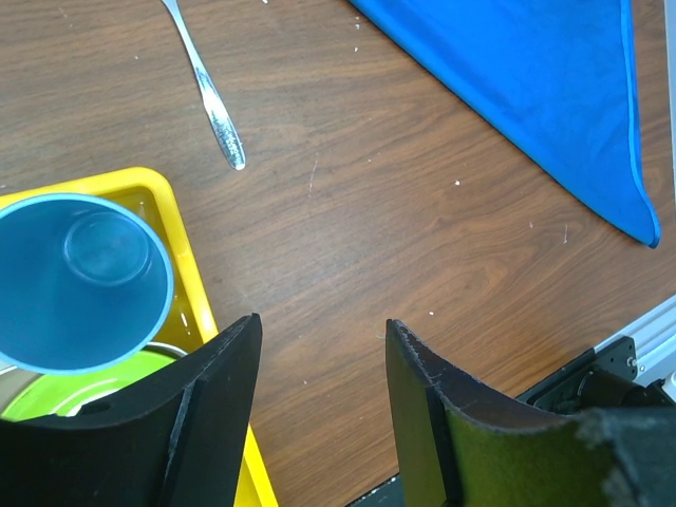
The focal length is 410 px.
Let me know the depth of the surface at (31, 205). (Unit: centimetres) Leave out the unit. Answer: 18.3
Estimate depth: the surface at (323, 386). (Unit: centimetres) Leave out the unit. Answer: 40.4
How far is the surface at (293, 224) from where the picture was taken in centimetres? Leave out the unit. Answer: 36.7
